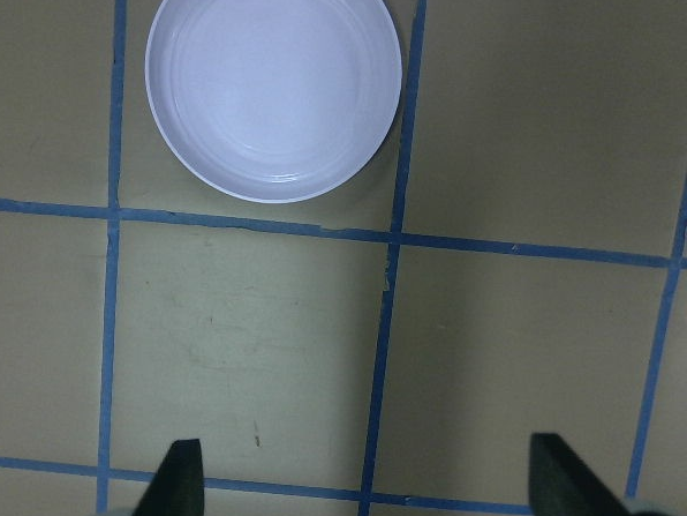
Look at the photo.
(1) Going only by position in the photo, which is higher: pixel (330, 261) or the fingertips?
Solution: pixel (330, 261)
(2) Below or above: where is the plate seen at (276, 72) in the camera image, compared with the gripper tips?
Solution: above
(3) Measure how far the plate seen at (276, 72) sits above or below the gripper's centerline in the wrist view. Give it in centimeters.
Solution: 17.8 up
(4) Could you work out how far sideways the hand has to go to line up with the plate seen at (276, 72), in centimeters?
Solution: 5.0 left
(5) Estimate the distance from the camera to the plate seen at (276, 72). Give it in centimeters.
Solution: 44.0
